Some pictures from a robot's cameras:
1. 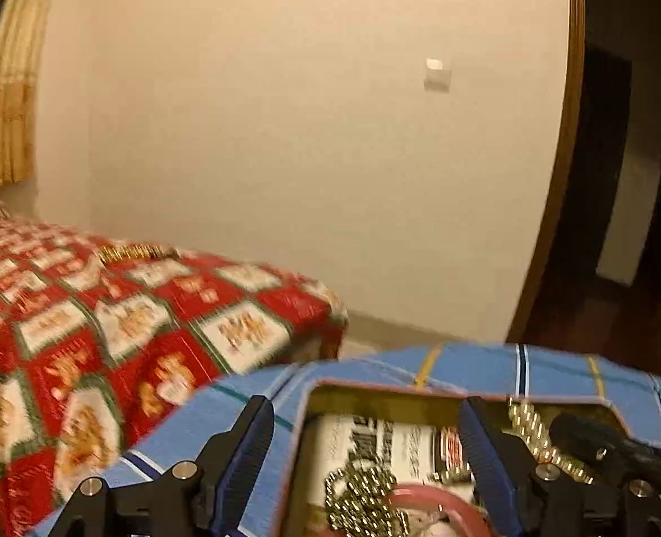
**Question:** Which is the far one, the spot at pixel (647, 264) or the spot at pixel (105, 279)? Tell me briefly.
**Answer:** I think the spot at pixel (647, 264).

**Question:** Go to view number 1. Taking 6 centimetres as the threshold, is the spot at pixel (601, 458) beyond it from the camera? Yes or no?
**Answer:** Yes

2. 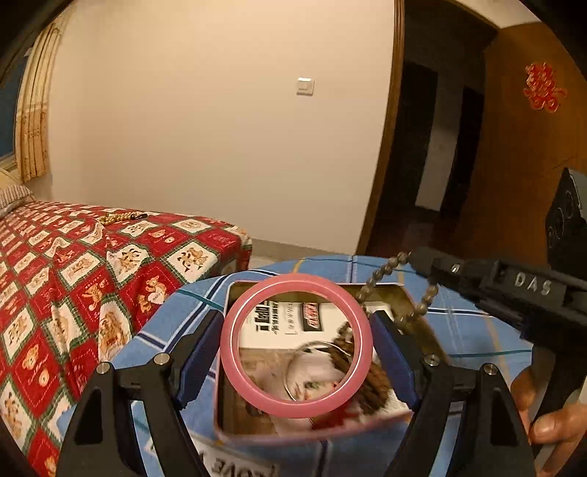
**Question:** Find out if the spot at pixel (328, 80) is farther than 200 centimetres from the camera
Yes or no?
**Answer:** No

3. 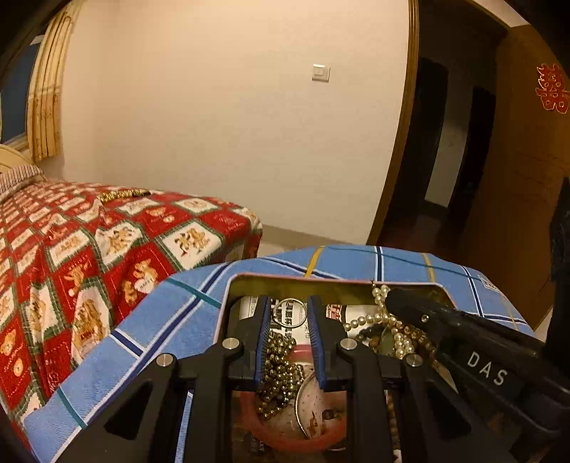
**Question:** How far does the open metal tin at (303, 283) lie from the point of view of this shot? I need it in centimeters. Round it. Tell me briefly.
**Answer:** Looks like 17 centimetres.

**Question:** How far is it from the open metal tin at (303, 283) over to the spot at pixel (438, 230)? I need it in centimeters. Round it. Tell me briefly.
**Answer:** Somewhere around 273 centimetres.

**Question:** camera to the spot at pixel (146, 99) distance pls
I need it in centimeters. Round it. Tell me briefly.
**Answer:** The depth is 102 centimetres.

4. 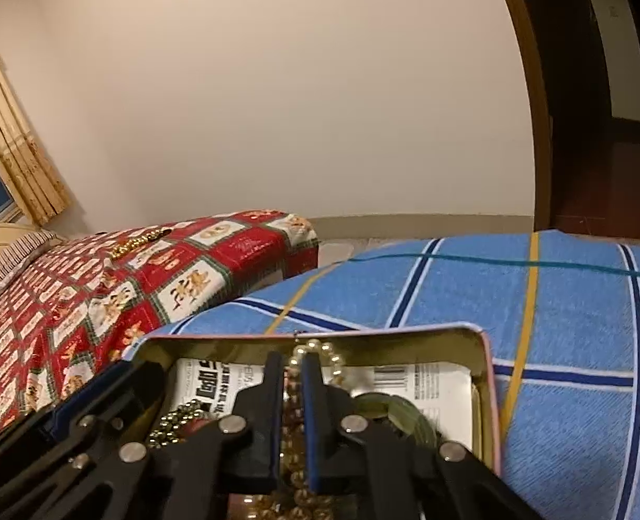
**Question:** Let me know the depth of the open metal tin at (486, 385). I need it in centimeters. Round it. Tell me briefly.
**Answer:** About 11 centimetres.

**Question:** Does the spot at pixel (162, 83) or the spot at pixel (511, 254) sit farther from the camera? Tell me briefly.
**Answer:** The spot at pixel (162, 83) lies farther out.

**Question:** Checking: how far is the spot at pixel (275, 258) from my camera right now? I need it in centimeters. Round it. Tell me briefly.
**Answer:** Its depth is about 41 centimetres.

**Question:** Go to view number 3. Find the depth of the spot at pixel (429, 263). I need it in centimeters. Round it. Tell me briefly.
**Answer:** Close to 26 centimetres.

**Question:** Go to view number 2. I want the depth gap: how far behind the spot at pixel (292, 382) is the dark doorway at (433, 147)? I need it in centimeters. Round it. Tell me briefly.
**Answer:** Roughly 211 centimetres farther from the camera.

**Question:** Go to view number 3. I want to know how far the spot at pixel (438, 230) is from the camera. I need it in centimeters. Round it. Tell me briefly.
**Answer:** About 220 centimetres.

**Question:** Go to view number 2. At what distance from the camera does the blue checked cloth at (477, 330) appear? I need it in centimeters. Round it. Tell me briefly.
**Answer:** The blue checked cloth at (477, 330) sits about 23 centimetres away.

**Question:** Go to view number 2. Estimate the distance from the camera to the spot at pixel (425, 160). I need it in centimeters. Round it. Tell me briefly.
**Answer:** I'd say 240 centimetres.

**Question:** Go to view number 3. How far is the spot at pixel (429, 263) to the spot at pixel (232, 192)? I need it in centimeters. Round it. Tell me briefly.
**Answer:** I'd say 121 centimetres.

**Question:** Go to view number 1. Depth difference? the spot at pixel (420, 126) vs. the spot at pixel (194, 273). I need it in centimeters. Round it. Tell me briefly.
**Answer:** About 65 centimetres.

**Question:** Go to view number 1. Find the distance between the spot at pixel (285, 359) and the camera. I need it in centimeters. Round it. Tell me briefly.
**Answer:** It's about 32 centimetres away.

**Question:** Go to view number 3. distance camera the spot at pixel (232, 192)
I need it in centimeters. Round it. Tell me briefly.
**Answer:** Around 129 centimetres.

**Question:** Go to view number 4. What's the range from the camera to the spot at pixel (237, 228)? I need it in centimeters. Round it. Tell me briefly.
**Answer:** About 48 centimetres.

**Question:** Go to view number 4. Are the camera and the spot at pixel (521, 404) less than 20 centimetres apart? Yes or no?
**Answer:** Yes

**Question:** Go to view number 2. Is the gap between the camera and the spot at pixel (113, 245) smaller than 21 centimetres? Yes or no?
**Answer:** No

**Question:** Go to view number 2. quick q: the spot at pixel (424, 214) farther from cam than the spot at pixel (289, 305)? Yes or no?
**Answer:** Yes

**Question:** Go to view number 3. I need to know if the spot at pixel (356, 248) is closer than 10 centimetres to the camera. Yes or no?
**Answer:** No

